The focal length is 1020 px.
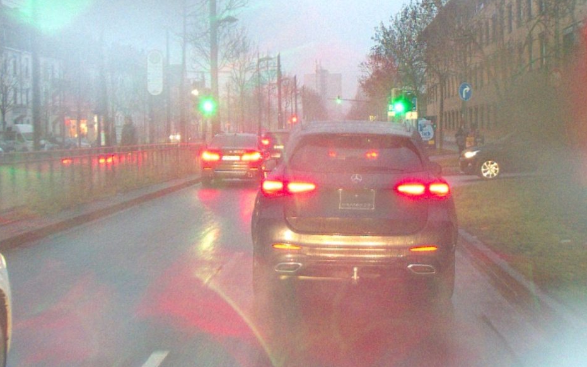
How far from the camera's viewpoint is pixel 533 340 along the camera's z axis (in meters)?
8.02

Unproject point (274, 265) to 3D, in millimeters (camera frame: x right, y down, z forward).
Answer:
(-151, 638, 8383)

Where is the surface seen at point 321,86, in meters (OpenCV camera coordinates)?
(0.23, -0.77, 8.39)

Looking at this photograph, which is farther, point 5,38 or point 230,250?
point 5,38

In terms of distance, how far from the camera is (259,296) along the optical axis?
8359 mm

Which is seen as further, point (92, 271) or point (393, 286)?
point (92, 271)

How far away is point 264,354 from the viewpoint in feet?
26.5

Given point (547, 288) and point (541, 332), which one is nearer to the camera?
point (541, 332)

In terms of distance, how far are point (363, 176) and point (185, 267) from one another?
1.61 m

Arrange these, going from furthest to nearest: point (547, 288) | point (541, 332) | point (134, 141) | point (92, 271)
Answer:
point (134, 141), point (92, 271), point (547, 288), point (541, 332)

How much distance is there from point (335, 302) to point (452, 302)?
95cm

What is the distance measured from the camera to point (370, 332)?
27.1 feet

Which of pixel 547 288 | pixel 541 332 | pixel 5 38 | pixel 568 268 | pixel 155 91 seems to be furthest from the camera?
pixel 5 38

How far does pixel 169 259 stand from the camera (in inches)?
329

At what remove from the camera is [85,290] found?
10107 mm

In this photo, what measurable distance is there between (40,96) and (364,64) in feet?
35.8

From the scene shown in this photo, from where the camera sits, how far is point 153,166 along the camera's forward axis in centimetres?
2767

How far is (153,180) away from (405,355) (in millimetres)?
19990

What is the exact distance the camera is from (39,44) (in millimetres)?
18069

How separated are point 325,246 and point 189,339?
1298 millimetres

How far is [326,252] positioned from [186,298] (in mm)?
1193

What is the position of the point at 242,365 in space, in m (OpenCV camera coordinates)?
(-0.40, 1.37, 8.17)

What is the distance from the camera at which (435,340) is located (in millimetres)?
8282
